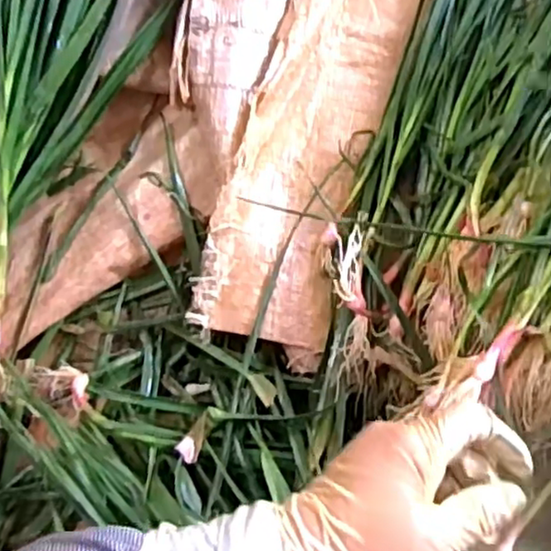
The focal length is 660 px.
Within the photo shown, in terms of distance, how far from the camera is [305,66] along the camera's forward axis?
2.077 ft

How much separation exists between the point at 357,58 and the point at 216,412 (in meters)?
0.364

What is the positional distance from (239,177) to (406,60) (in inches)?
7.84

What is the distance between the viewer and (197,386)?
23.65 inches

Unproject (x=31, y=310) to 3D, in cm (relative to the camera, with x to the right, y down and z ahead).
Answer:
(-22.2, 3.0, 62.9)

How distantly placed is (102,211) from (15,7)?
19.1 centimetres

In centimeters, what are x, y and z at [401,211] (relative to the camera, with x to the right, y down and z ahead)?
(11.5, -5.9, 58.4)

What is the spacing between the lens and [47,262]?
2.083 feet

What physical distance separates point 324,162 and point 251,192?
2.97 inches

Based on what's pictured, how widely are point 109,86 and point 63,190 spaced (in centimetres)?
11.1

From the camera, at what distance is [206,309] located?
573 mm

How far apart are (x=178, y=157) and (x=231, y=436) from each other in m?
0.263

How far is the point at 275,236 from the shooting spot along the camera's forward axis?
1.919 ft

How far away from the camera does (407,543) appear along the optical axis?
0.963 feet

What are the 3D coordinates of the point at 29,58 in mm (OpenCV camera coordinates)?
(-212, -190, 578)

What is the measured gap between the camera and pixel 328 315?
58.1 centimetres

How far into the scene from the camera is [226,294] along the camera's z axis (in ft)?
1.871

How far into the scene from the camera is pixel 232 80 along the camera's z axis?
0.614m
